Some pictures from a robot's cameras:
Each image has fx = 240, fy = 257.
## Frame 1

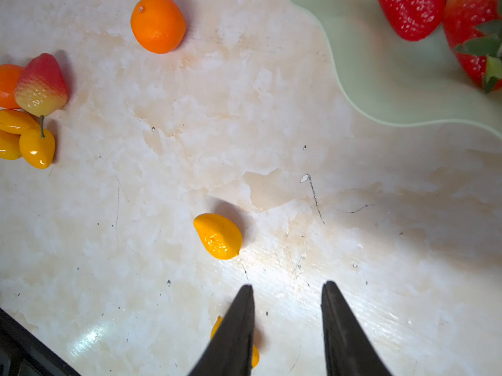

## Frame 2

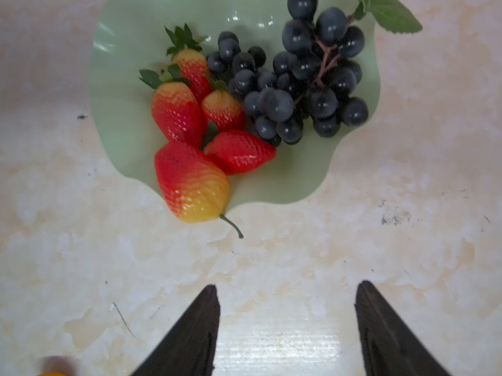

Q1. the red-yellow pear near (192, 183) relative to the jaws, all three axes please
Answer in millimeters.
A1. Left by 59 mm; up by 3 mm; forward by 72 mm.

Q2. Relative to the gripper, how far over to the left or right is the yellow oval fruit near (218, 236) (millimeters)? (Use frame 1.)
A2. Left by 46 mm.

